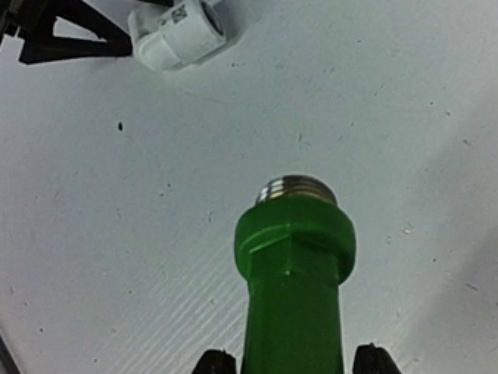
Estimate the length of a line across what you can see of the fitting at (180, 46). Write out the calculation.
True size ≈ 3.9 cm
Endpoints: (171, 8), (185, 67)
Size in pixels = √((185 − 171)² + (67 − 8)²) = 61 px
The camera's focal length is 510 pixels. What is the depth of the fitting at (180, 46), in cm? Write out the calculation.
Distance from the camera = focal length × true size ÷ size in pixels = 510 × 3.9 ÷ 61 = 32.6 cm
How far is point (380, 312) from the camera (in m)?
0.23
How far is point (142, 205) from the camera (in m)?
0.30
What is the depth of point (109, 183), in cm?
31.8
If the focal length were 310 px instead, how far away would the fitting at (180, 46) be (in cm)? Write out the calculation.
Distance from the camera = focal length × true size ÷ size in pixels = 310 × 3.9 ÷ 61 = 19.8 cm
